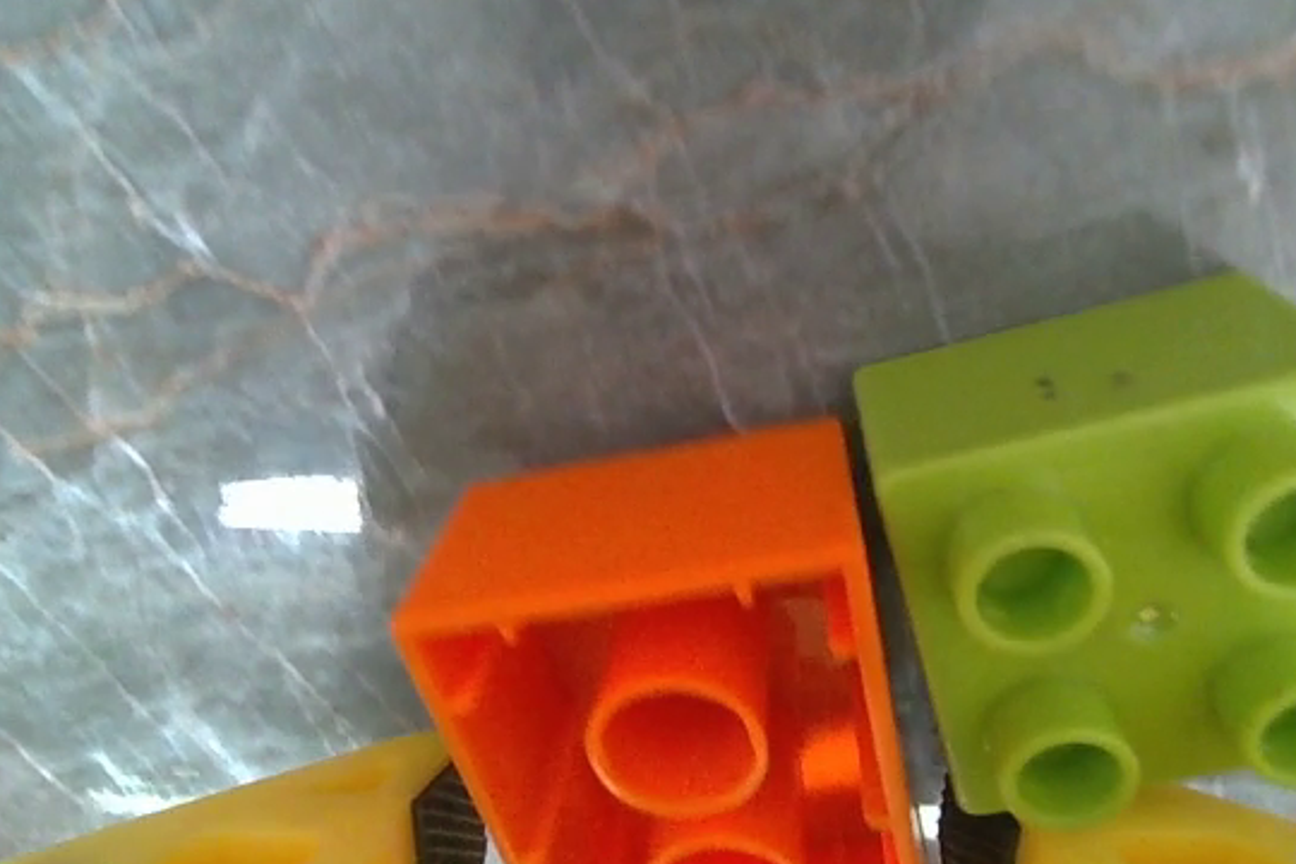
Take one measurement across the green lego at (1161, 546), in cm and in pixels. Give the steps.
Actual size ~ 3.5 cm
Endpoints: (1100, 308), (1220, 773)
Apparent size = sqrt((1220 - 1100)**2 + (773 - 308)**2) = 480 px
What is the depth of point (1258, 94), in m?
0.07
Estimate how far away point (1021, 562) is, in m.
0.06
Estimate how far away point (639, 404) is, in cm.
8.0
